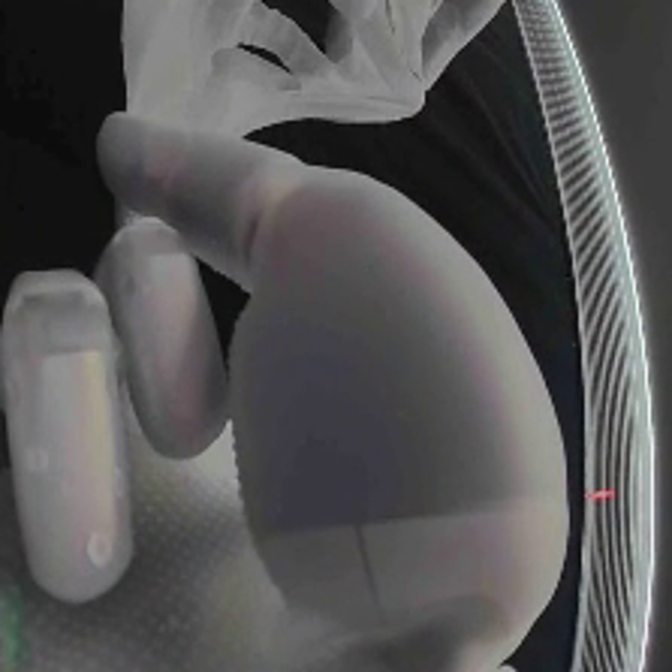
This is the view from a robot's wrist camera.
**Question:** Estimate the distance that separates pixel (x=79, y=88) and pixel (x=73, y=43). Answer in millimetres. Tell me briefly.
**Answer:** Just about 74 mm.

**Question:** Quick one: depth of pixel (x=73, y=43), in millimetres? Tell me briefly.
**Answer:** About 472 mm from the camera.

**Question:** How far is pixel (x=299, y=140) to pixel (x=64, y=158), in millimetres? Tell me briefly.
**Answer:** 389 mm or so.

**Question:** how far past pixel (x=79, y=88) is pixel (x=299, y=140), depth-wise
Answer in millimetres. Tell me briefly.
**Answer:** 181 mm more distance.

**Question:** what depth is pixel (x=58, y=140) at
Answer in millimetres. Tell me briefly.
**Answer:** Around 455 mm.

